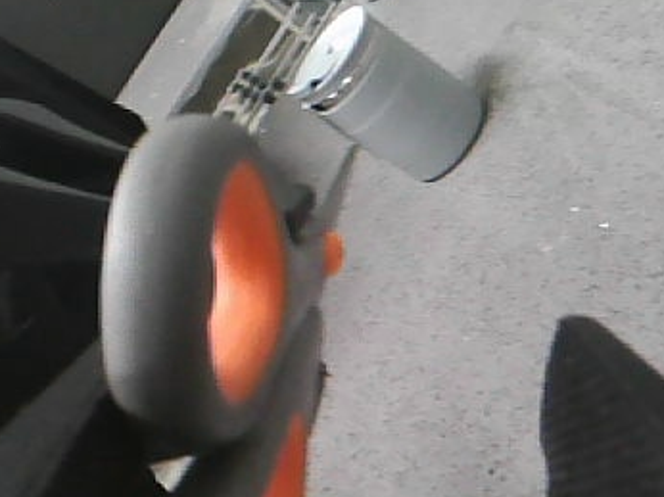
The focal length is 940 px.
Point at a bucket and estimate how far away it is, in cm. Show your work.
Pixel: (361, 77)
Edges: (313, 42), (463, 152)
Size in the image = sqrt((463 - 313)^2 + (152 - 42)^2) = 186 px
Real size ≈ 14.7 cm
Depth = focal length * real size / size in the image = 940 * 14.7 / 186 = 74.3 cm
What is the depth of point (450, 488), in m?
0.528
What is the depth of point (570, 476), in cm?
10.5
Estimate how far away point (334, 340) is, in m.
0.737
